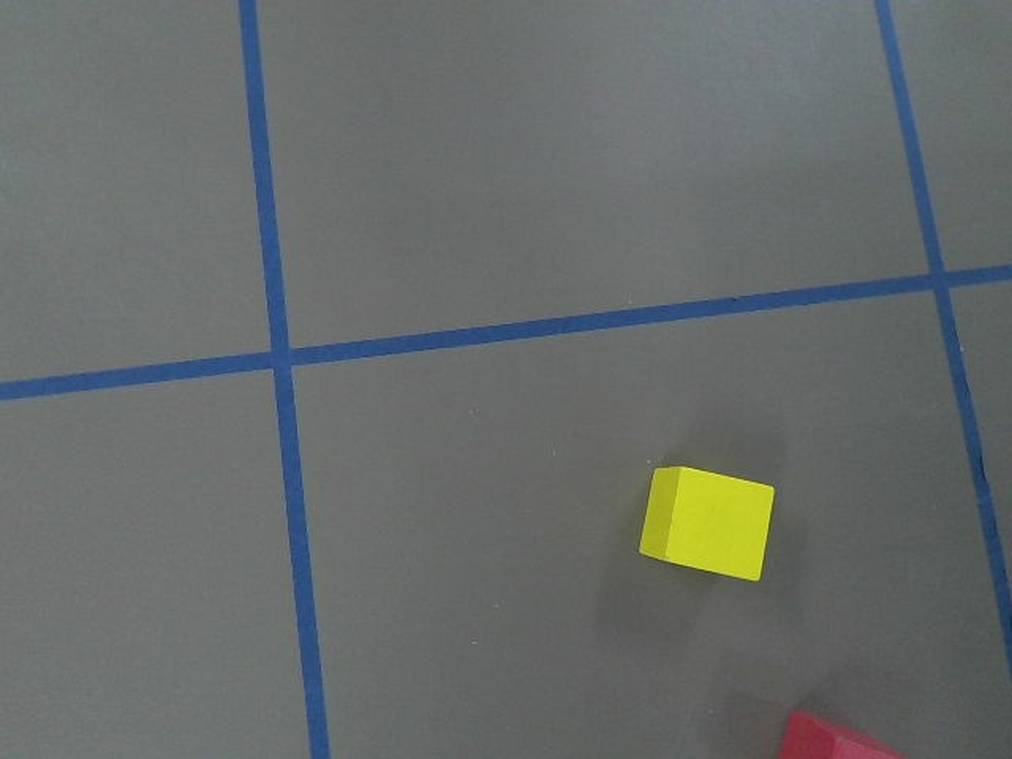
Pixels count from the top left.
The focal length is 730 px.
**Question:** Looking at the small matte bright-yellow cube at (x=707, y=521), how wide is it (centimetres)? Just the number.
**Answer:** 6.2

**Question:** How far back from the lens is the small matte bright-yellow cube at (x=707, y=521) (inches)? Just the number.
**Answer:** 14.8

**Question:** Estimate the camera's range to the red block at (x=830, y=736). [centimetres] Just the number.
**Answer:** 37.5

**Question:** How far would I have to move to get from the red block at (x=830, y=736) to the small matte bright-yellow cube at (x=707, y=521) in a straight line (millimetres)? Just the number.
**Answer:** 127

